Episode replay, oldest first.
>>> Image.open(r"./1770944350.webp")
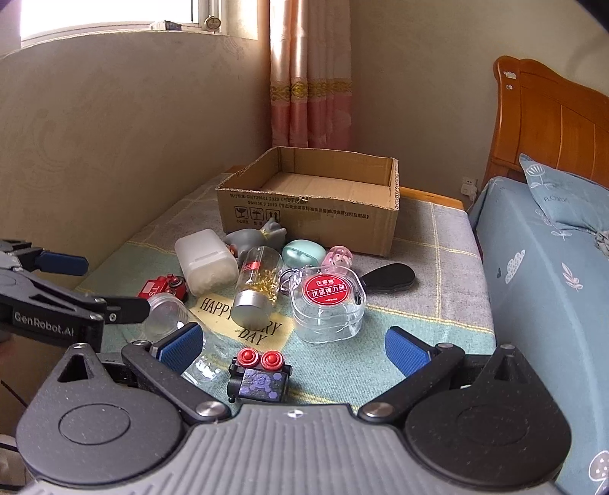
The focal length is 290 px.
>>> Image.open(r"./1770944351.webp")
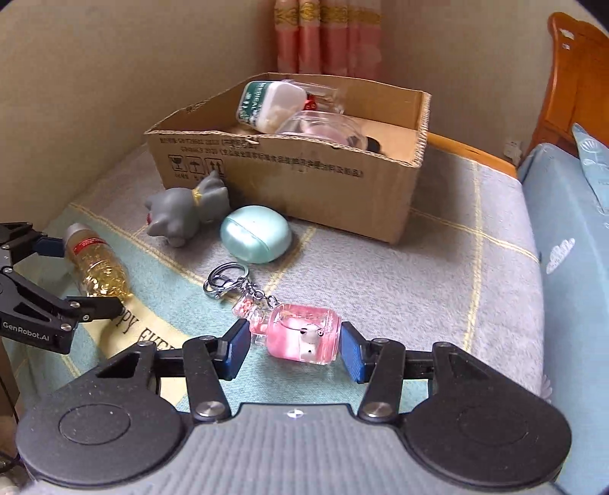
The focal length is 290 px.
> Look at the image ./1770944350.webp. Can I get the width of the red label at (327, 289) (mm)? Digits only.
47
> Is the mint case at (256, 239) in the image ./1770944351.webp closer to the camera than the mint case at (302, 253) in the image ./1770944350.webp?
yes
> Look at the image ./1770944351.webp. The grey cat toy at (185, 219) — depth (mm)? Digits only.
214
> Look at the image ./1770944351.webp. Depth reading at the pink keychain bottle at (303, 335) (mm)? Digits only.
129
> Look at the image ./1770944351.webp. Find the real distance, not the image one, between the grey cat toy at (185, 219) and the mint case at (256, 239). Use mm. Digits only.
61
